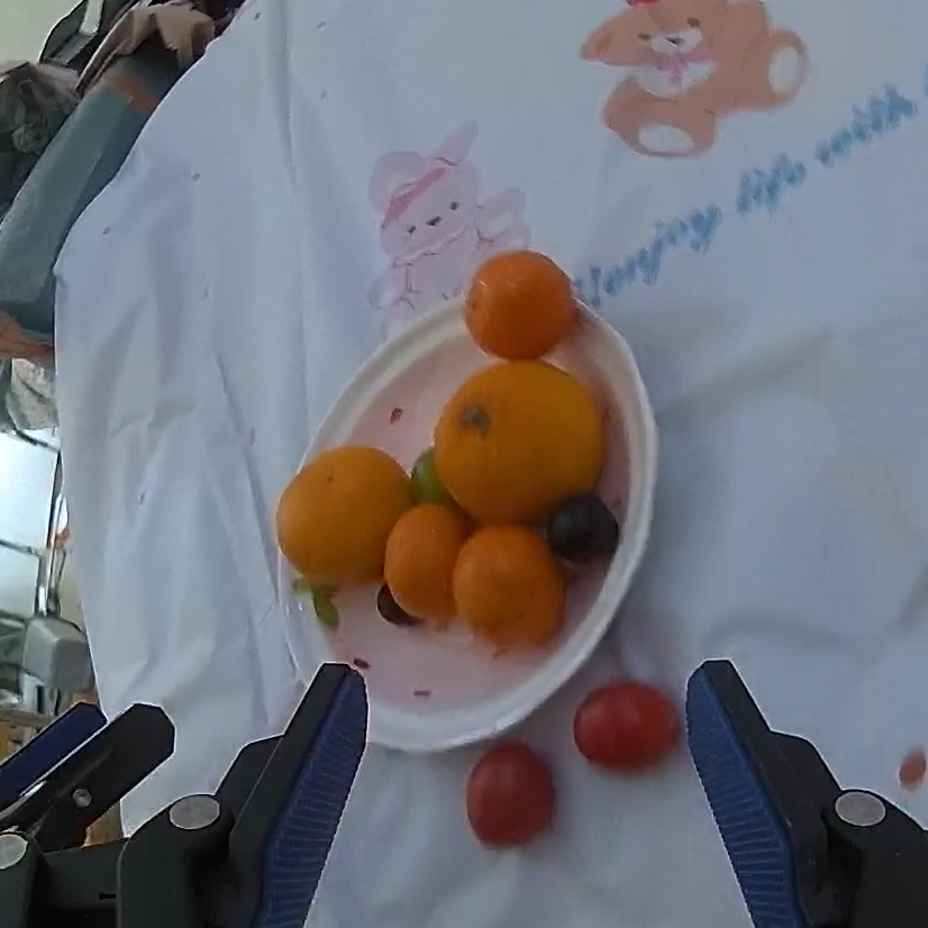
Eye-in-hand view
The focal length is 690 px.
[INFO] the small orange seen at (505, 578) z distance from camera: 23.2 centimeters.
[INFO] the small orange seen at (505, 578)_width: 3.8 centimeters.
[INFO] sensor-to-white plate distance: 27.0 centimeters.
